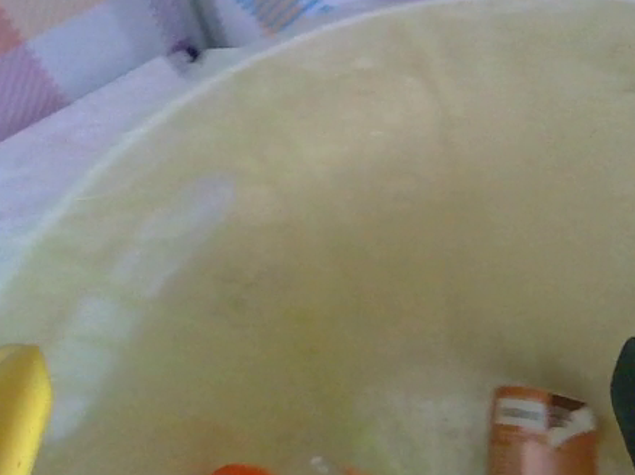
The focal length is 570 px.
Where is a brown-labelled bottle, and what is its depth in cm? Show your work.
Position in the image: (540, 438)
Edges: (489, 444), (598, 444)
Span in pixels = 598 - 489 = 109 px
Actual span ≈ 5.7 cm
Distance from the camera = focal length · actual span / span in pixels = 570 · 5.7 / 109 = 29.8 cm
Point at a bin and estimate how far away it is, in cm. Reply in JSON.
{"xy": [418, 215], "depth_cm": 23.5}
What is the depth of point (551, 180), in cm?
20.9
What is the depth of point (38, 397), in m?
0.091
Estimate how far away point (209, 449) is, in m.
0.228
